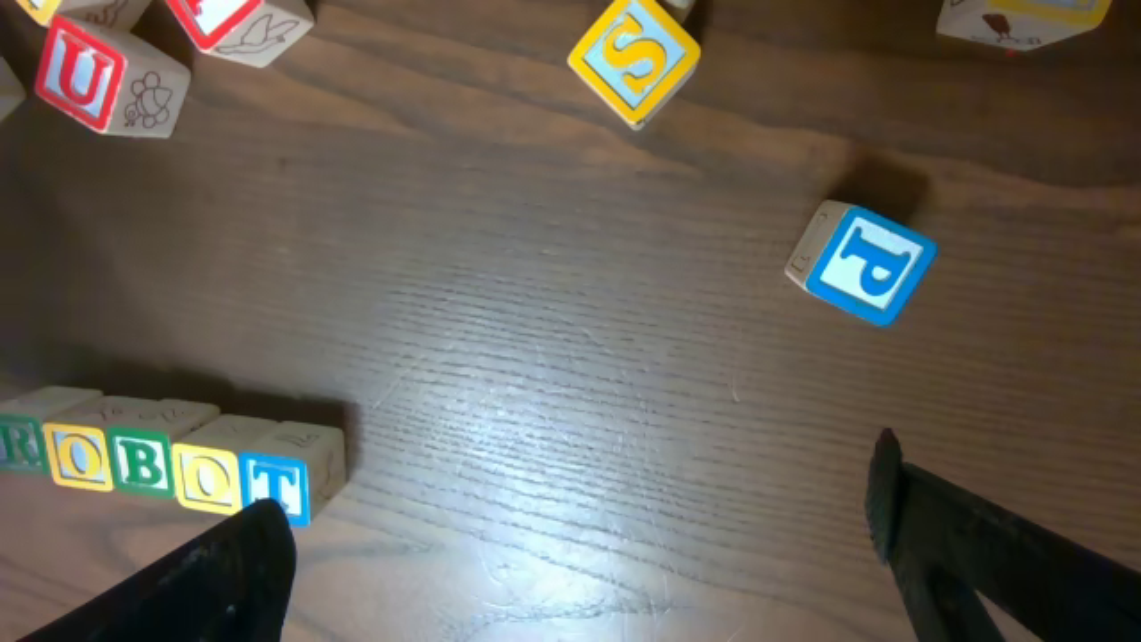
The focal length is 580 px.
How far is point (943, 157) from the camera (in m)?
0.193
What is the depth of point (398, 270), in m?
0.231
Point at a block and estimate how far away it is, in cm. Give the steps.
Location: (861, 259)
Edges: (804, 233), (913, 288)
Apparent span = √((913 − 804)² + (288 − 233)²) = 122 px
Physical span ≈ 3.7 cm
Distance from the camera = focal length × physical span / apparent span = 580 × 3.7 / 122 = 17.6 cm
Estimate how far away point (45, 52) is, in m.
0.198
